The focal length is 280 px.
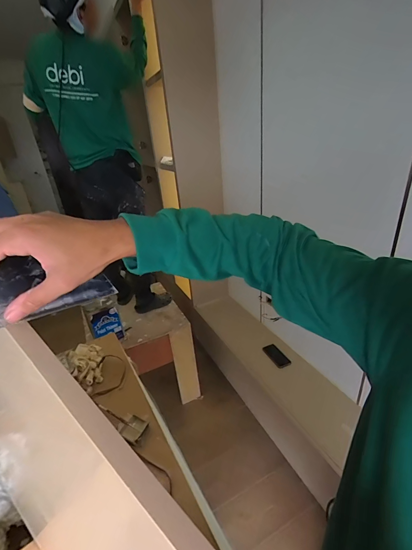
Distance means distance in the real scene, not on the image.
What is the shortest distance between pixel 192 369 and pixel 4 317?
1.54m

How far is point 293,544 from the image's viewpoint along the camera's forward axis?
1.09 m

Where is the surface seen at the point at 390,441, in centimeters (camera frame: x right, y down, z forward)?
(17.3, 15.6, 25.9)

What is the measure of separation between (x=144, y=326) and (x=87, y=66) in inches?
51.33

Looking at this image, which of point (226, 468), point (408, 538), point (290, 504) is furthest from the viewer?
point (226, 468)

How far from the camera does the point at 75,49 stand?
1123 mm

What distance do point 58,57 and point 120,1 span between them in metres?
0.76

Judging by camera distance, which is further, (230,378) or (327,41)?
(230,378)

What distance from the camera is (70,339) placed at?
1507 millimetres

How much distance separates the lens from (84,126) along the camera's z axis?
4.090 feet

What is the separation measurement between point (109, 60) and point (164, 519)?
5.302 ft

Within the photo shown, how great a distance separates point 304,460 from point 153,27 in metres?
2.11

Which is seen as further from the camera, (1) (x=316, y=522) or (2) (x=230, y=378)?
(2) (x=230, y=378)

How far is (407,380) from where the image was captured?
24.2cm

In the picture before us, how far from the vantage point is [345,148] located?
0.36 meters

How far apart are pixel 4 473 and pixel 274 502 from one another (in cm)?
119.4

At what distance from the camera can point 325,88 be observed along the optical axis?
0.810ft

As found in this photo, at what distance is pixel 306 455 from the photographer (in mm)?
1290

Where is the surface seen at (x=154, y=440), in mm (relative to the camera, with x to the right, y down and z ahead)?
(-155, 496, 827)

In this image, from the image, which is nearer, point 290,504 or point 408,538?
point 408,538

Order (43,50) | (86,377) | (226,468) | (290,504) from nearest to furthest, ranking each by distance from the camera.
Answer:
(86,377) → (43,50) → (290,504) → (226,468)

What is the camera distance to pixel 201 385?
1.88m

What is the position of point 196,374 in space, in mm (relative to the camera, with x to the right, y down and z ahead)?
(-61, 622, 1731)
